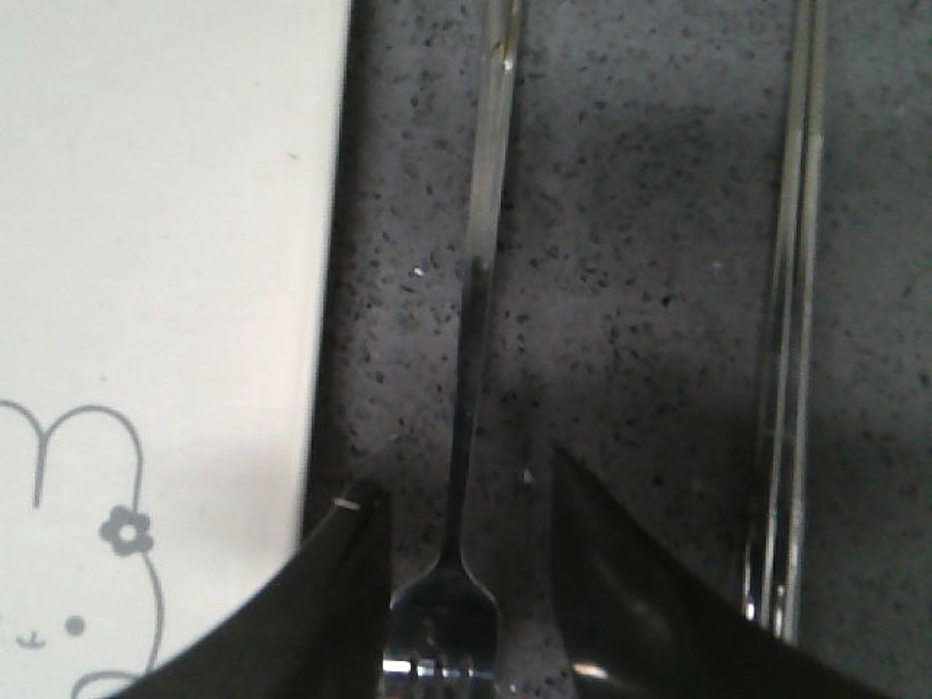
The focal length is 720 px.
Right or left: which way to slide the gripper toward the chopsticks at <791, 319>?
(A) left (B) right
B
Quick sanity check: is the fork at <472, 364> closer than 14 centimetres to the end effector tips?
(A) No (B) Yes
B
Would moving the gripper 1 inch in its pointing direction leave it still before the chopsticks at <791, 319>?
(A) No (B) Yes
B
